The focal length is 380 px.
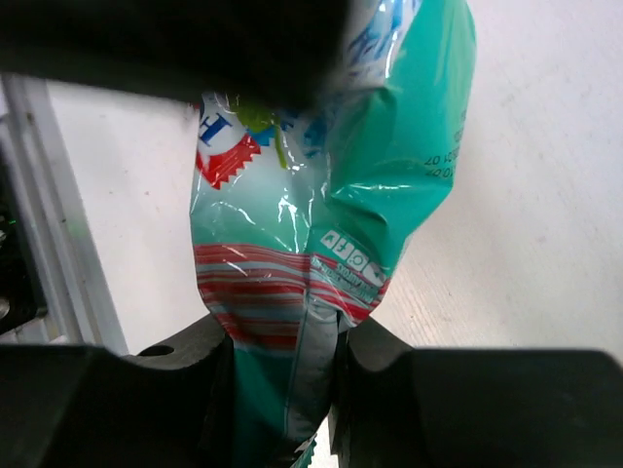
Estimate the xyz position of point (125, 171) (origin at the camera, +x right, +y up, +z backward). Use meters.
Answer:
(-0.175, 0.064, -0.354)

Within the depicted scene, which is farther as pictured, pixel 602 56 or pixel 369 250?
pixel 602 56

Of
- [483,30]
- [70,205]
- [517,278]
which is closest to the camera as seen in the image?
[517,278]

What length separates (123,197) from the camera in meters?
0.350

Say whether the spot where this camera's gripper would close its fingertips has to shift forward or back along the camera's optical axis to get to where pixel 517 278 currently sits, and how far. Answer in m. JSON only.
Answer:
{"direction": "forward", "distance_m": 0.145}

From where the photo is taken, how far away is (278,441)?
8.5cm

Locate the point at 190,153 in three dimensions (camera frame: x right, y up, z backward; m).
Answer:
(-0.111, 0.079, -0.348)

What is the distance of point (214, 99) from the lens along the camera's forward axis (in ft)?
0.277

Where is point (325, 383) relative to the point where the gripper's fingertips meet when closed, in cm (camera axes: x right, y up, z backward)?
(0.9, -1.6, 6.4)

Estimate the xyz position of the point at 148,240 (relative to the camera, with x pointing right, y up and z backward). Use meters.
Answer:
(-0.146, 0.000, -0.340)

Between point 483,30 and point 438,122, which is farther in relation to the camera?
point 483,30

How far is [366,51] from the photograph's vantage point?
72 mm

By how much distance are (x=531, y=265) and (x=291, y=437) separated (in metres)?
0.275

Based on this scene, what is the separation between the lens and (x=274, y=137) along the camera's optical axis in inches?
3.25

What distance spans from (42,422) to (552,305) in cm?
33.2

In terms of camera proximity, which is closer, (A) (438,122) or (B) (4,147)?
(A) (438,122)

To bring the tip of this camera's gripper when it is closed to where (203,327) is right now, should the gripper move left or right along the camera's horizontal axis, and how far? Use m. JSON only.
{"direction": "left", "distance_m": 0.020}

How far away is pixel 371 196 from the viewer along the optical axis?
3.17 inches

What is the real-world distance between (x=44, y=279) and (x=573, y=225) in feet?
1.514

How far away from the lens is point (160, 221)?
341 mm

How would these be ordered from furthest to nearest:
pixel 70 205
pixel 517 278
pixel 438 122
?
pixel 70 205 > pixel 517 278 > pixel 438 122

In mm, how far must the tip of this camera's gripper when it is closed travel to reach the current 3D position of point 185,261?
210

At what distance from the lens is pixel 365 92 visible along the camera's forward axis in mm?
75

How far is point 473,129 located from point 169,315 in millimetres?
302

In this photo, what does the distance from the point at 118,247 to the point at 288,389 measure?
1.019 feet

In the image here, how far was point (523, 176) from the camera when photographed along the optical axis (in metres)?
0.307
